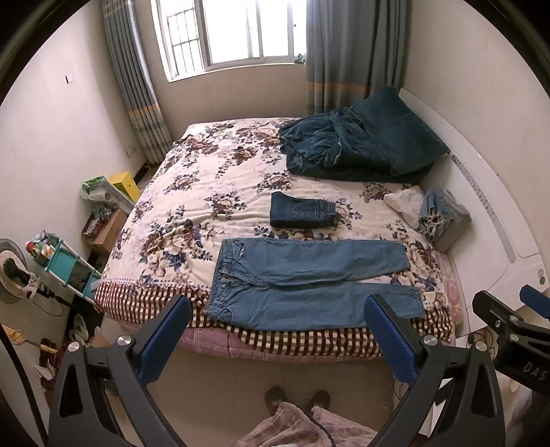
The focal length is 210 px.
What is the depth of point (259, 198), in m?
1.078
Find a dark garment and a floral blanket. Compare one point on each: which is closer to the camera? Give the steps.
Dark garment: pixel (289, 211), depth ~ 97.0 cm
Floral blanket: pixel (210, 189), depth ~ 113.5 cm
Comparison: 97.0 < 113.5
Closer to the camera: dark garment
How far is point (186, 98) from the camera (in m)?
1.683
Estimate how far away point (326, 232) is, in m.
0.944
